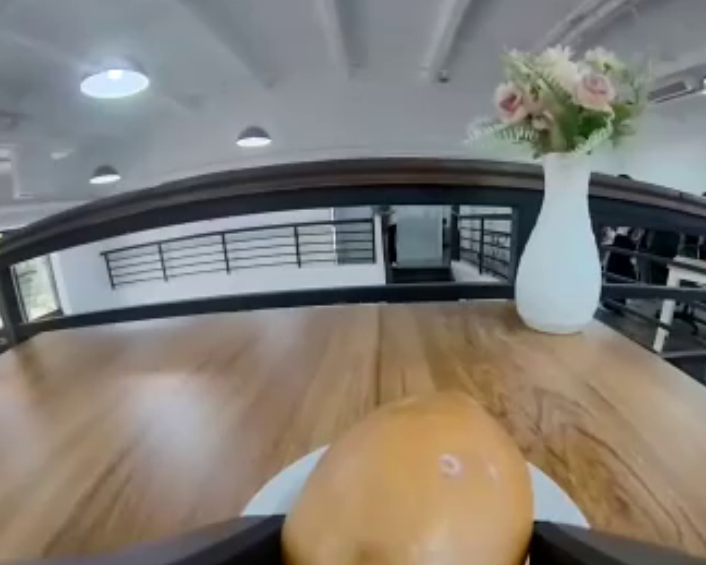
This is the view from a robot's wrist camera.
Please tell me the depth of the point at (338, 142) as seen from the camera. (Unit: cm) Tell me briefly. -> The camera is separated from the point at (338, 142) by 525.4 cm.
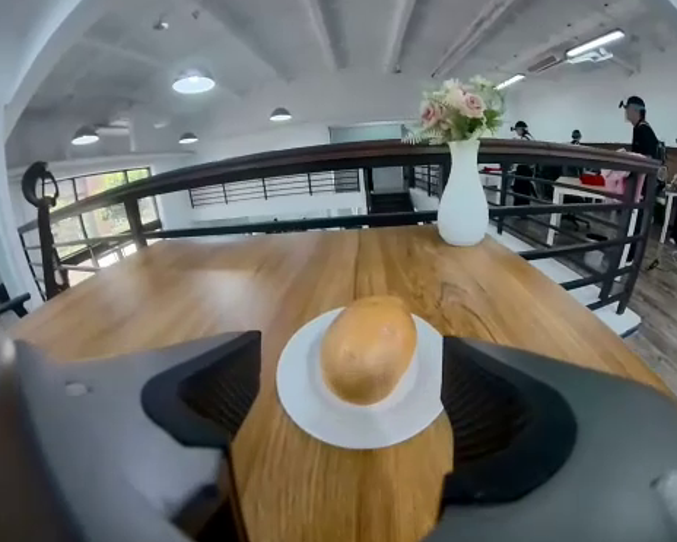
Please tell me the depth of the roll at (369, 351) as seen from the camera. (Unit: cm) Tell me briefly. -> The camera is separated from the roll at (369, 351) by 15.4 cm.
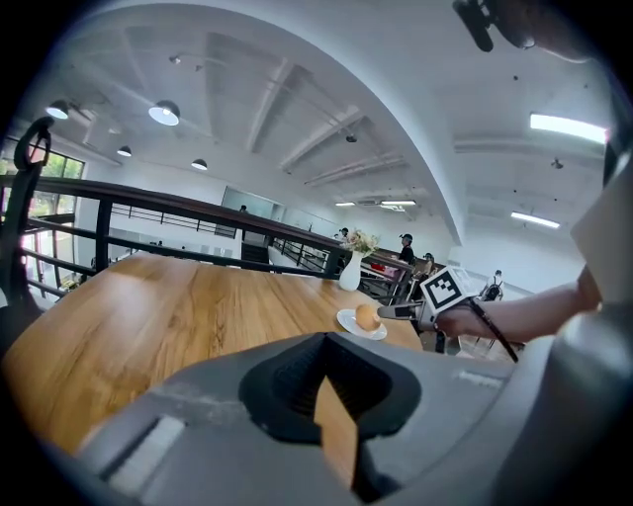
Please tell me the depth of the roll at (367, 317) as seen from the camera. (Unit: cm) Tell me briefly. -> The camera is separated from the roll at (367, 317) by 37.1 cm.
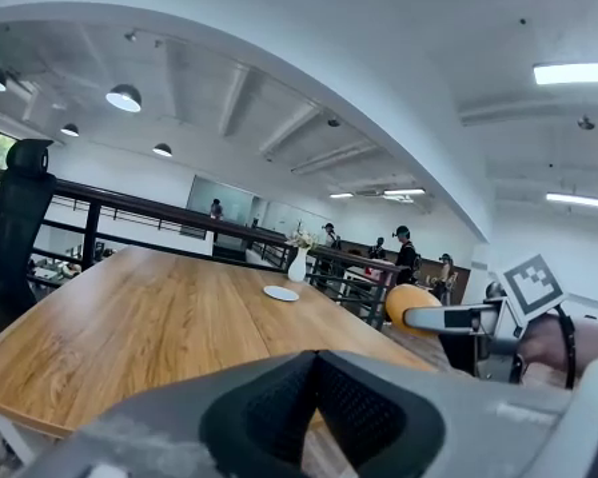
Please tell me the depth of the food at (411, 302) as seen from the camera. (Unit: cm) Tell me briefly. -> The camera is separated from the food at (411, 302) by 24.5 cm.
